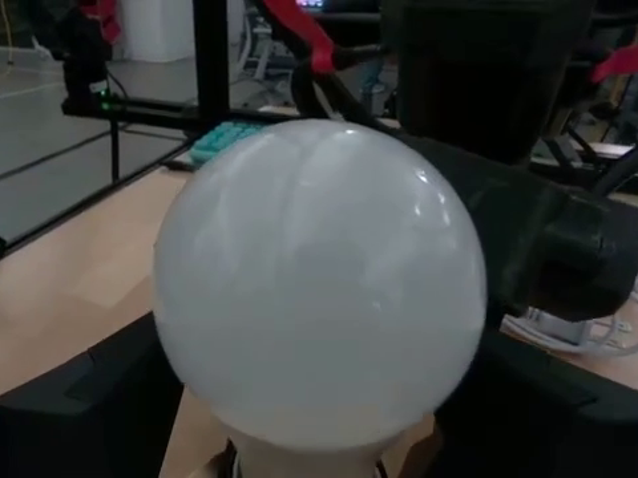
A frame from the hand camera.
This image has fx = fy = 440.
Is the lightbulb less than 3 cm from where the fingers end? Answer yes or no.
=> no
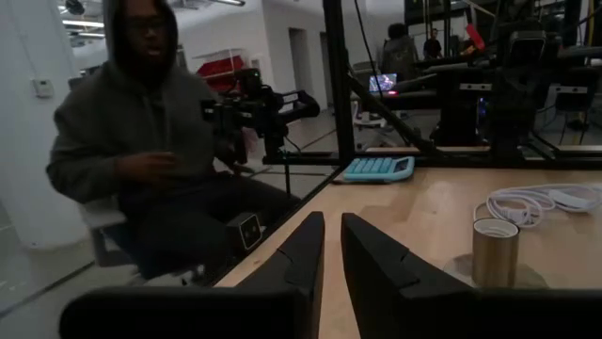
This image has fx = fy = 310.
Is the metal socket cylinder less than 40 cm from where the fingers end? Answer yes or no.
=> yes
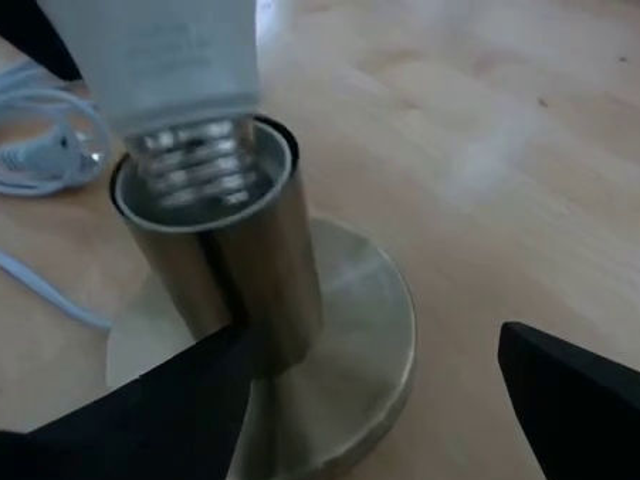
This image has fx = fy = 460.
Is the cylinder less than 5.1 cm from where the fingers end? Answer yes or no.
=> yes
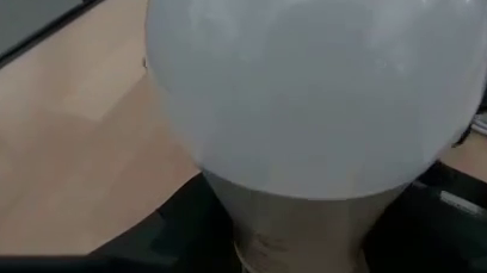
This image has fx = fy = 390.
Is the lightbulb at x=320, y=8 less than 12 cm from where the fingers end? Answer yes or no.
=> yes
